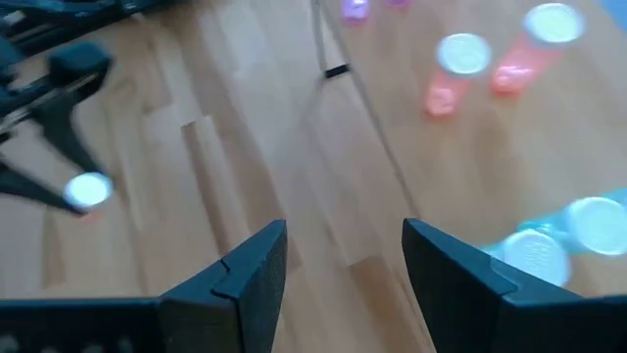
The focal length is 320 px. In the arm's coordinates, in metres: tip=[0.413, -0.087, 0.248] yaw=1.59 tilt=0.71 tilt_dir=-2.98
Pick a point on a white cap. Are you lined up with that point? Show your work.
White cap: at (598, 215)
Spot straight below the gripper: (356, 270)
Error right in the image ~ 0.112 m
Error up in the image ~ 0.013 m
Image right, in the arm's axes = (cos(yaw), sin(yaw)) = (cos(1.59), sin(1.59)) = (-0.019, 1.000)
Image up, in the arm's axes = (-sin(yaw), cos(yaw)) = (-1.000, -0.019)
Move = error right * image right + error up * image up = 0.112 * (-0.019, 1.000) + 0.013 * (-1.000, -0.019) = (-0.015, 0.112) m
Goal = tip + move = (0.413, -0.087) + (-0.015, 0.112) = (0.398, 0.025) m
Distance to move = sqrt((-0.015)**2 + 0.112**2) = 0.113 m
Lined up (within 0.02 m)? 0.113 >= 0.02, so no
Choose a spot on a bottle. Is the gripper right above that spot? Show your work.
Bottle: at (464, 52)
Spot straight below the gripper: (356, 270)
Error right in the image ~ 0.065 m
Error up in the image ~ 0.106 m
Image right, in the arm's axes = (cos(yaw), sin(yaw)) = (cos(1.59), sin(1.59)) = (-0.019, 1.000)
Image up, in the arm's axes = (-sin(yaw), cos(yaw)) = (-1.000, -0.019)
Move = error right * image right + error up * image up = 0.065 * (-0.019, 1.000) + 0.106 * (-1.000, -0.019) = (-0.107, 0.063) m
Goal = tip + move = (0.413, -0.087) + (-0.107, 0.063) = (0.306, -0.024) m
Distance to move = sqrt((-0.107)**2 + 0.063**2) = 0.124 m
Lined up (within 0.02 m)? 0.124 >= 0.02, so no
